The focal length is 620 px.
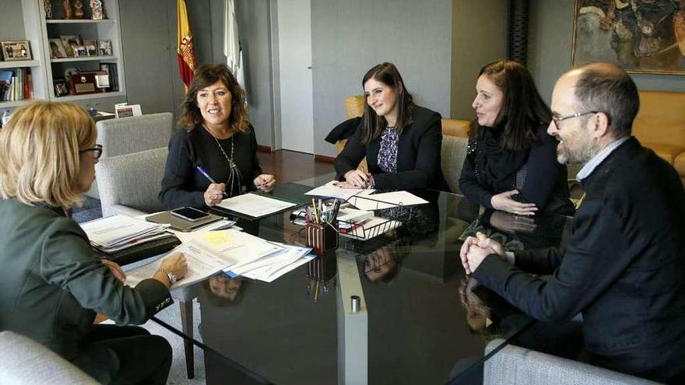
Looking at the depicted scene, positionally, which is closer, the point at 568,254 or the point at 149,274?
the point at 568,254

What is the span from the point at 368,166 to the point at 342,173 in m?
0.17

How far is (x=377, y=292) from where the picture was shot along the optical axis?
169 centimetres

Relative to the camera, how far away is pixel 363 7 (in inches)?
246

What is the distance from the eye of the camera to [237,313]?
1604mm

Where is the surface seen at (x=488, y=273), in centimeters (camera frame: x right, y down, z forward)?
(38, 21, 163)

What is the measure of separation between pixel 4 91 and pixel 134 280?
5115 mm

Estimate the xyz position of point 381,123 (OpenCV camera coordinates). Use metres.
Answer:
(0.19, -0.34, 3.05)

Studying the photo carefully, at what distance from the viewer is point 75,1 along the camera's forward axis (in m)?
6.48

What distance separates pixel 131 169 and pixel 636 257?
86.8 inches

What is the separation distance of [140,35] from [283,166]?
2.15 meters

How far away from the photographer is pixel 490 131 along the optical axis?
2.57m

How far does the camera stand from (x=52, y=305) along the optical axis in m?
1.51

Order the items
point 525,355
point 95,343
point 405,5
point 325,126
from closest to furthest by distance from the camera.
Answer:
point 525,355 → point 95,343 → point 405,5 → point 325,126

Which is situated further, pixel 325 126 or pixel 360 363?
pixel 325 126

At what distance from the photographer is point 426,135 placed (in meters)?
2.96

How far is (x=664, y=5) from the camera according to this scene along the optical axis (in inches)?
216

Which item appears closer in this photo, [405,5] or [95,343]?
[95,343]

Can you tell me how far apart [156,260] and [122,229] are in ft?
0.90

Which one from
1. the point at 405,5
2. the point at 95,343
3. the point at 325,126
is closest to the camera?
the point at 95,343

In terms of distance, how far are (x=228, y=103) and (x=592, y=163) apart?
1.77m

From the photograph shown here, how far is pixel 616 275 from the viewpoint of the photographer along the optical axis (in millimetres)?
1359

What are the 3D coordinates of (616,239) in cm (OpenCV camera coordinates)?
(60, 10, 134)
